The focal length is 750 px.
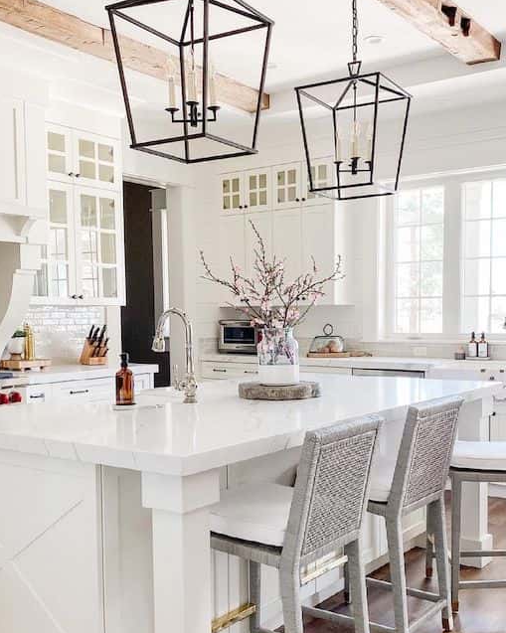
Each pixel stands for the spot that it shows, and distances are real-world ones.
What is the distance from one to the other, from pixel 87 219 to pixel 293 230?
179 cm

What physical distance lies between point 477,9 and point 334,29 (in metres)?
0.83

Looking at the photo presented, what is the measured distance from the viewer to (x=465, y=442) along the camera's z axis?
3404mm

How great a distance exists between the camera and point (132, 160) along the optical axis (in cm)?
623

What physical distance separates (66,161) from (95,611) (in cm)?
379

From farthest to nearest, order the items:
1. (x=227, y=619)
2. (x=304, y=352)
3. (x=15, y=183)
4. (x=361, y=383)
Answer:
(x=304, y=352), (x=15, y=183), (x=361, y=383), (x=227, y=619)

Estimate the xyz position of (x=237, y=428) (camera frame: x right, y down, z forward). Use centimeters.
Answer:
(-5, 35, 235)

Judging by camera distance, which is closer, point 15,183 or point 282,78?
point 15,183

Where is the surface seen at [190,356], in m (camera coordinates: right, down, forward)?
(-0.26, 0.17, 3.11)

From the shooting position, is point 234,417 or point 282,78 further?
point 282,78

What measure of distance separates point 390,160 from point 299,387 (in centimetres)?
346

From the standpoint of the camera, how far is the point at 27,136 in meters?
4.74

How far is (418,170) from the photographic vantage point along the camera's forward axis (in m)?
5.93

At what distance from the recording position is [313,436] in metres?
2.07

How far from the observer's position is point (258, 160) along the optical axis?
6640 millimetres

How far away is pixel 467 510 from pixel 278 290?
1.67m

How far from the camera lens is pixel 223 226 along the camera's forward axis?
6.89 meters

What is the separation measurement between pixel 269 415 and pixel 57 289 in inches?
120

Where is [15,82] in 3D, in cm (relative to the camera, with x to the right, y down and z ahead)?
(-143, -140, 468)

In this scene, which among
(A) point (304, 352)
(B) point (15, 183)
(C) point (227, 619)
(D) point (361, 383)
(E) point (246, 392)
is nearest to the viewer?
(C) point (227, 619)

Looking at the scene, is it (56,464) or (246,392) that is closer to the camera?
(56,464)

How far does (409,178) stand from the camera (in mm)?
6015

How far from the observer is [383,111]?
5.88 meters
